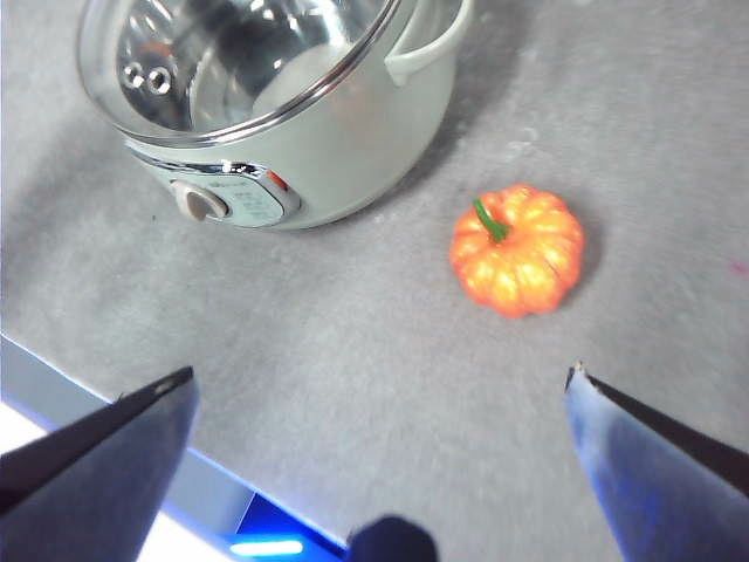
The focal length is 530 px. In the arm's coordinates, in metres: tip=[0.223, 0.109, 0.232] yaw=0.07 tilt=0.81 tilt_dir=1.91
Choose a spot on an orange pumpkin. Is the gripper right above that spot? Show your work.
Orange pumpkin: at (516, 251)
Where the gripper would land: (474, 457)
Offset right in the picture: about 0.037 m
Offset up in the picture: about 0.112 m
Picture right, in the arm's axes = (cos(yaw), sin(yaw)) = (cos(0.07), sin(0.07)) = (0.998, 0.070)
Picture up, in the arm's axes = (-sin(yaw), cos(yaw)) = (-0.070, 0.998)
Move = offset right * picture right + offset up * picture up = 0.037 * (0.998, 0.070) + 0.112 * (-0.070, 0.998) = (0.029, 0.114) m
Target = tip + move = (0.223, 0.109) + (0.029, 0.114) = (0.252, 0.223) m
Distance to move = sqrt(0.029^2 + 0.114^2) = 0.118 m
Lined up (within 0.02 m)? 0.118 >= 0.02, so no
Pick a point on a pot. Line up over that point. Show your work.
Pot: at (276, 114)
Where the gripper would land: (474, 457)
Offset right in the picture: about -0.084 m
Offset up in the picture: about 0.167 m
Picture right, in the arm's axes = (cos(yaw), sin(yaw)) = (cos(0.07), sin(0.07)) = (0.998, 0.070)
Picture up, in the arm's axes = (-sin(yaw), cos(yaw)) = (-0.070, 0.998)
Move = offset right * picture right + offset up * picture up = -0.084 * (0.998, 0.070) + 0.167 * (-0.070, 0.998) = (-0.096, 0.161) m
Target = tip + move = (0.223, 0.109) + (-0.096, 0.161) = (0.127, 0.270) m
Distance to move = sqrt((-0.096)^2 + 0.161^2) = 0.187 m
Lined up to begin with (within 0.02 m)? 0.187 >= 0.02, so no
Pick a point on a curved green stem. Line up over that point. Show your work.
Curved green stem: at (497, 231)
Where the gripper would land: (474, 457)
Offset right in the picture: about 0.028 m
Offset up in the picture: about 0.122 m
Picture right, in the arm's axes = (cos(yaw), sin(yaw)) = (cos(0.07), sin(0.07)) = (0.998, 0.070)
Picture up, in the arm's axes = (-sin(yaw), cos(yaw)) = (-0.070, 0.998)
Move = offset right * picture right + offset up * picture up = 0.028 * (0.998, 0.070) + 0.122 * (-0.070, 0.998) = (0.019, 0.124) m
Target = tip + move = (0.223, 0.109) + (0.019, 0.124) = (0.242, 0.233) m
Distance to move = sqrt(0.019^2 + 0.124^2) = 0.125 m
Lined up to begin with (within 0.02 m)? 0.125 >= 0.02, so no
